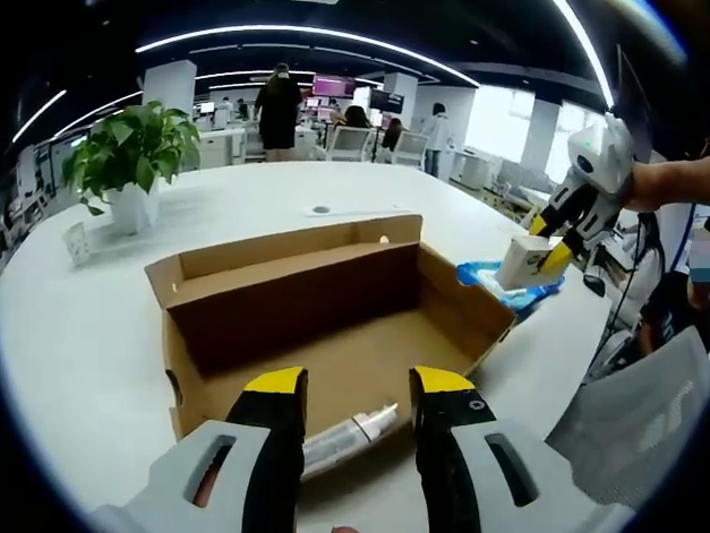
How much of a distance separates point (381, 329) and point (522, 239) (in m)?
0.20

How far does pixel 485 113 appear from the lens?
3997mm

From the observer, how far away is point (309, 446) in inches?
5.51

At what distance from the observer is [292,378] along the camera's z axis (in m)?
0.10

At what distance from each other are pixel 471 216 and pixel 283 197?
56.8 cm

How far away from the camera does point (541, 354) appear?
25.8cm

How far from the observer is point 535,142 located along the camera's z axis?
3216 mm

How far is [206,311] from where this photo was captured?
0.18 meters

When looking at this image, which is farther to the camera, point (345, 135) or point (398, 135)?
point (398, 135)

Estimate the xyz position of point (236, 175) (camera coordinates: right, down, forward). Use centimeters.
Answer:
(-44.2, -33.3, 76.3)

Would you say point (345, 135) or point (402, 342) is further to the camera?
point (345, 135)

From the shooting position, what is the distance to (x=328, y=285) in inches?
9.62

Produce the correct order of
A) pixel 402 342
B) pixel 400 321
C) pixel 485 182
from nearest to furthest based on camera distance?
pixel 402 342
pixel 400 321
pixel 485 182

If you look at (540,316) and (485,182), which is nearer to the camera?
(540,316)

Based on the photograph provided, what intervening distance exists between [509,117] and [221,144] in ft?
17.45

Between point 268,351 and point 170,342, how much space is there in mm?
118

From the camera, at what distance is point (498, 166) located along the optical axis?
3724mm

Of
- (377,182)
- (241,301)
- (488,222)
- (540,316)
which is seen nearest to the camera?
(241,301)

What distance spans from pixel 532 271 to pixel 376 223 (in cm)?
24.1

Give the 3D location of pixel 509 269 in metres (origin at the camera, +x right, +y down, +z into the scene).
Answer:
(0.173, 0.004, 0.229)

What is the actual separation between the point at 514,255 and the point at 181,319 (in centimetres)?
33.4

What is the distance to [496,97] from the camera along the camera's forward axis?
3.62 metres

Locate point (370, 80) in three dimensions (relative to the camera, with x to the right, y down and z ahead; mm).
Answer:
(427, -5436, 5454)
